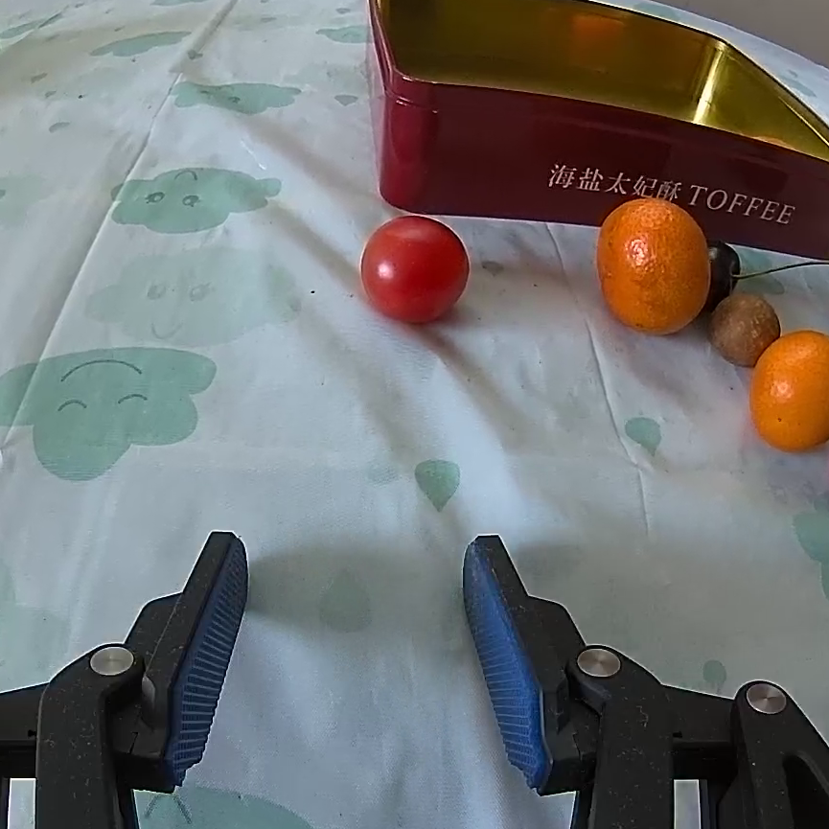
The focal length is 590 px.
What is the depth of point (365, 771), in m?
0.100
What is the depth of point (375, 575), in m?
0.126
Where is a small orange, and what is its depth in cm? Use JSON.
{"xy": [804, 375], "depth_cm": 13.1}
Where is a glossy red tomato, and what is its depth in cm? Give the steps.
Pixel: (415, 266)
Endpoints: (363, 252), (464, 286)
Size in pixels = sqrt((464 - 363)^2 + (286 - 252)^2) = 107 px
True size ≈ 3.0 cm
Distance from the camera = focal length * true size / size in pixels = 590 * 3.0 / 107 = 16.5 cm
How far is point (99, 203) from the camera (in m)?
0.209
